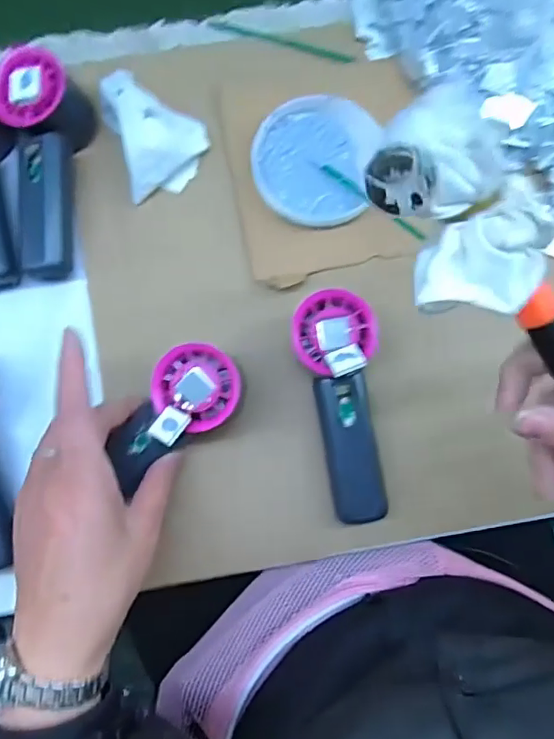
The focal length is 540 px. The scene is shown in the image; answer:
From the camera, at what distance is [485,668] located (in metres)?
0.238

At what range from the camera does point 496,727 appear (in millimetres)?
205

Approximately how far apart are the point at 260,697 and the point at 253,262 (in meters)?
0.310

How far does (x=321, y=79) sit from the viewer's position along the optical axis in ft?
1.433

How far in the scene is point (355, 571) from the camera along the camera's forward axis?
0.414 m

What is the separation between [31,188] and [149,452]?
0.209m

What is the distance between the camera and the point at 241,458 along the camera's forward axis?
0.384m

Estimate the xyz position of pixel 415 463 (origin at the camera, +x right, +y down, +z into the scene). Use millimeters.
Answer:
(98, 66, 378)

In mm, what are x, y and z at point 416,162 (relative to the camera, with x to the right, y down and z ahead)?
(44, -65, 169)

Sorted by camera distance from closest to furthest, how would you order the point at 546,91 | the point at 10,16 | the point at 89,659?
the point at 89,659 → the point at 546,91 → the point at 10,16

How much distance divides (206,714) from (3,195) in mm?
405

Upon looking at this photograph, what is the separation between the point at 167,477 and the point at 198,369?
0.075 metres

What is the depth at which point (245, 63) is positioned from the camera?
438mm

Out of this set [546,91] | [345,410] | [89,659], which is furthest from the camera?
[546,91]

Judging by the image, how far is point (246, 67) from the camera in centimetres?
43.6

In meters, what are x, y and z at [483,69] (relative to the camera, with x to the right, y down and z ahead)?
(0.157, -0.229, 0.409)

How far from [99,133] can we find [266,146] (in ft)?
0.440

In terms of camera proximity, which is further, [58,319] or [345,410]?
[58,319]

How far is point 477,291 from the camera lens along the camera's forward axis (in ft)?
0.666

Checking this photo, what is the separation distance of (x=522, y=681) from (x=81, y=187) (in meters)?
0.422

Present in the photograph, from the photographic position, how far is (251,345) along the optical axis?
15.68 inches

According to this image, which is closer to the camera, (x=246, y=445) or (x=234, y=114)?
(x=246, y=445)

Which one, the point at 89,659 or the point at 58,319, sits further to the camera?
the point at 58,319
